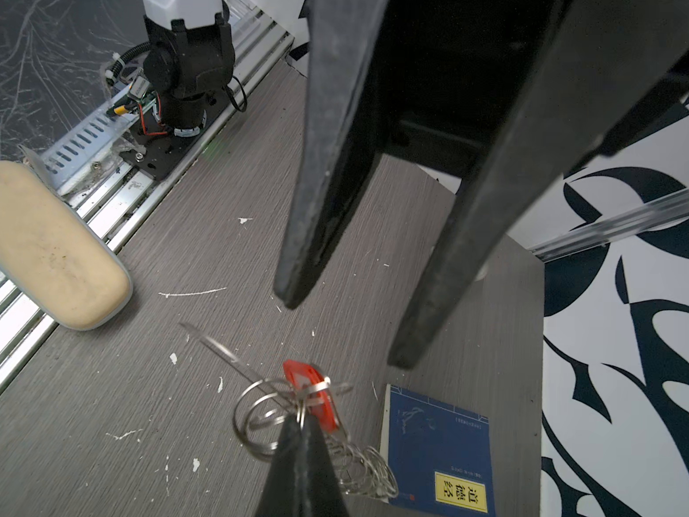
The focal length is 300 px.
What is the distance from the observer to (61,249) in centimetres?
24.8

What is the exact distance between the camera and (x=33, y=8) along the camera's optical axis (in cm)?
34.5

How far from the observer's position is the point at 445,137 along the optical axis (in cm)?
11.3

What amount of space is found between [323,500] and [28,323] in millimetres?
365

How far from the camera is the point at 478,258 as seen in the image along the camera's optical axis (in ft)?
0.223

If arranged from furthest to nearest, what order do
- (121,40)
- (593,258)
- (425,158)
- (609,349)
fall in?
(593,258)
(609,349)
(121,40)
(425,158)

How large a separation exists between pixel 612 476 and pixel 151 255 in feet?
2.351

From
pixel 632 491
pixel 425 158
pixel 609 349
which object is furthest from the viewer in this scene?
pixel 609 349

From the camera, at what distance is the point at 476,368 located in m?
0.542

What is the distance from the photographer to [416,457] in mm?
413

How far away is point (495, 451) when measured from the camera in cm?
50.3

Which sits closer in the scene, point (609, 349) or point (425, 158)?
point (425, 158)

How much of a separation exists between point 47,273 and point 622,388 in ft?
2.646

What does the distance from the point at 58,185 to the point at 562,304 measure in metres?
0.899

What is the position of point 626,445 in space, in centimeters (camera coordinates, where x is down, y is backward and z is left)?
(26.1, -51.4, -41.4)

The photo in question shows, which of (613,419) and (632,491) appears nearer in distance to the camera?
(632,491)

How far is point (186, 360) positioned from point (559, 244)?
805 millimetres

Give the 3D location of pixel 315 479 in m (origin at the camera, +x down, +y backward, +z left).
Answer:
(0.047, -0.067, 0.007)

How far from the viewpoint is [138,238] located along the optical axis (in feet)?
1.081

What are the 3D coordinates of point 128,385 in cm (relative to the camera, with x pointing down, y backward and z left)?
(12.5, -28.2, 22.7)

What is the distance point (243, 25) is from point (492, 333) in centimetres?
70.1

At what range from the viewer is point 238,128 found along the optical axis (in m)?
0.453
